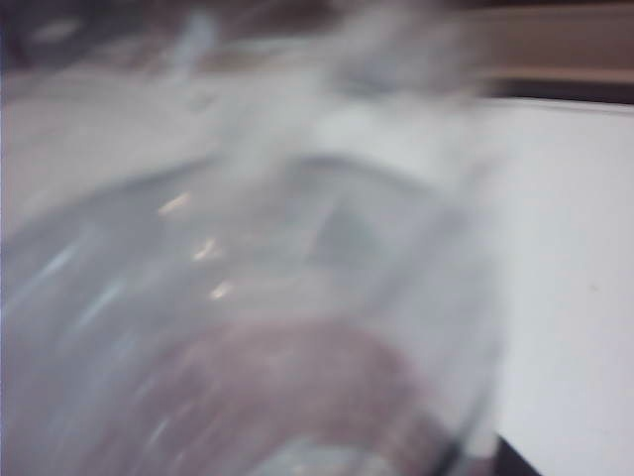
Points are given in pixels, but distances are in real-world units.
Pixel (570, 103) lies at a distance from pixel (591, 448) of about 332 millimetres.
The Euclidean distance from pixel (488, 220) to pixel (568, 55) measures 261 millimetres.
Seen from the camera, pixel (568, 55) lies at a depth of 429 millimetres.
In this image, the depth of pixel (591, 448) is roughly 154 millimetres.
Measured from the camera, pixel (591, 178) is 293 millimetres away.
